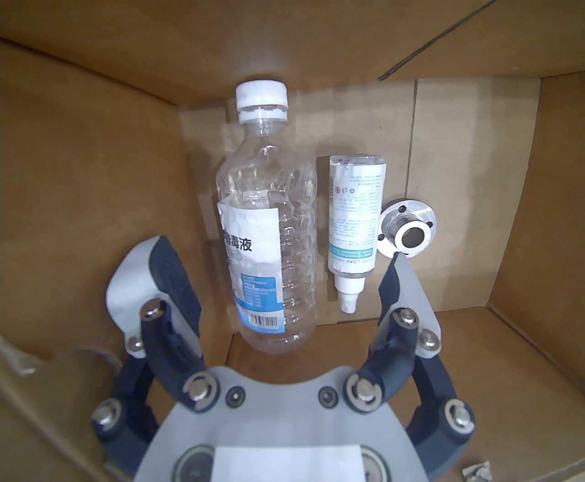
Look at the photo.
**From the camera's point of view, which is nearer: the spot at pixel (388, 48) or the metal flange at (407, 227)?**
spot at pixel (388, 48)

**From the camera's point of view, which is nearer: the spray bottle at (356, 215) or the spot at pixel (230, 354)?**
spray bottle at (356, 215)

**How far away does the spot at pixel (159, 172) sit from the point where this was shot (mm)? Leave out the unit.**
146

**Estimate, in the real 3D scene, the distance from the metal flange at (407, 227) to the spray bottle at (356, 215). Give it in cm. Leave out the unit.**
5.3

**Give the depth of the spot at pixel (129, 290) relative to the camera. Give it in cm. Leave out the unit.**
8.6

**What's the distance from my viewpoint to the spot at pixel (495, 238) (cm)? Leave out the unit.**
20.7

